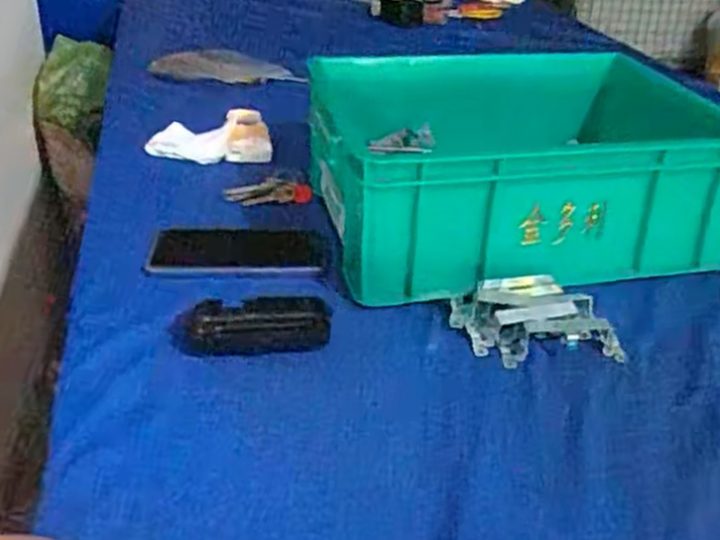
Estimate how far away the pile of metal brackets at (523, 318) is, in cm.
63.3
